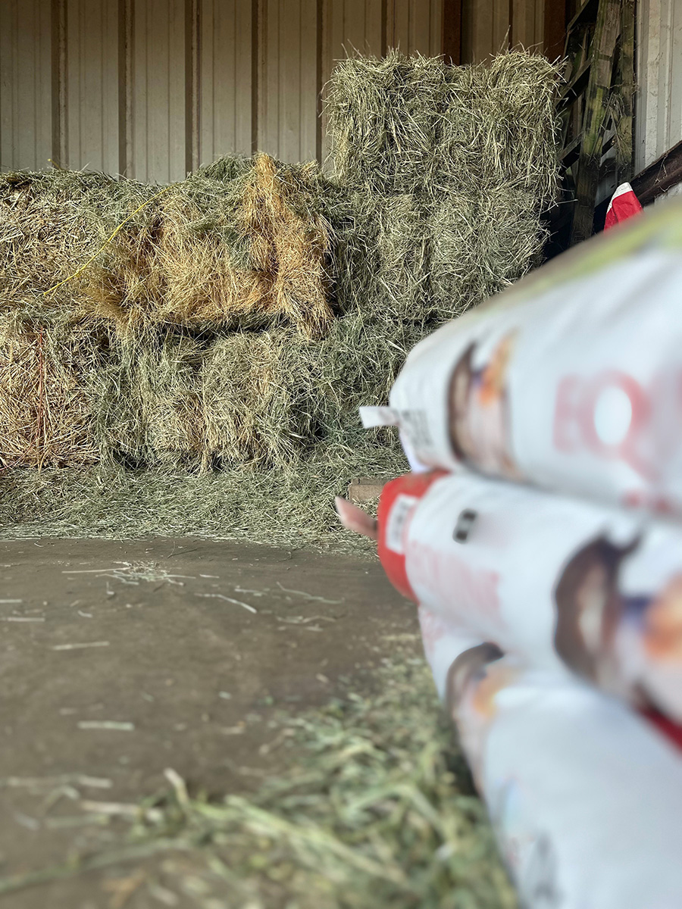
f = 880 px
Camera-to-hay bale at (226, 253) range? (in feet) Format: JSON
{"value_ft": 10}
Along the viewing direction, how far away is the spot at (137, 235)? (in feet) Format: JSON
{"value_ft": 10}
How far off is the spot at (20, 401) from whoever took this picture? (in feet) Format: JSON
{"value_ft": 10}
Compute the depth of the spot at (292, 469) in camera coordinates. (in feet) Format: JSON
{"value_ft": 10}
What's the z-distance of the spot at (211, 271) from the camera? (in feet) Format: JSON
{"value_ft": 10}
